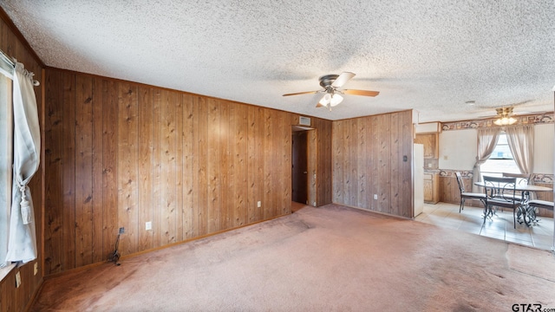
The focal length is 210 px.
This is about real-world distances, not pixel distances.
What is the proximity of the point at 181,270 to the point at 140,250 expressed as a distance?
865 mm

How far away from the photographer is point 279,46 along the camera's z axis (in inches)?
76.6

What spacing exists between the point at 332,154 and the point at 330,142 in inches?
14.2

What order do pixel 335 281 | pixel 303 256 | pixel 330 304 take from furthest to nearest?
pixel 303 256 > pixel 335 281 > pixel 330 304

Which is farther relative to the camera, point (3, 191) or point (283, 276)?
point (283, 276)

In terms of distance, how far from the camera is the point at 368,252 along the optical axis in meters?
3.03

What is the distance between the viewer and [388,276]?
2.44 meters

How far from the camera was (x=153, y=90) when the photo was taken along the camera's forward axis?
3.08 m

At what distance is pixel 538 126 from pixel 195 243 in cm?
795

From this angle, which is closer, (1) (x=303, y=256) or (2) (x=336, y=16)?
(2) (x=336, y=16)

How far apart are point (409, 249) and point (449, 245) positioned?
0.70 m

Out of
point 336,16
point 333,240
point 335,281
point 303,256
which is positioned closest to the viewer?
point 336,16

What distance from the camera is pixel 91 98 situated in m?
2.65

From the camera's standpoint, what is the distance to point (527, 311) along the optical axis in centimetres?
191

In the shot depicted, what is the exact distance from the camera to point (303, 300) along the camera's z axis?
2049 millimetres

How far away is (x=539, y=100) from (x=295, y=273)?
17.2ft

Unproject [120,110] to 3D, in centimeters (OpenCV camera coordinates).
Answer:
(-214, -62, 282)

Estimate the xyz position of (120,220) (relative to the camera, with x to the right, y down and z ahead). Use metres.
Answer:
(-2.13, 0.88, 2.82)

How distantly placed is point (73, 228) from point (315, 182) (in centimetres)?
468

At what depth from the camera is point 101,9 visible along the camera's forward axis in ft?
4.76

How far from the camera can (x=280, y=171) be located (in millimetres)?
4777

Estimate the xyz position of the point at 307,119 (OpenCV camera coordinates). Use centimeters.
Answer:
(77, -95, 533)

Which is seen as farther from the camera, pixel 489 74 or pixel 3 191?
pixel 489 74
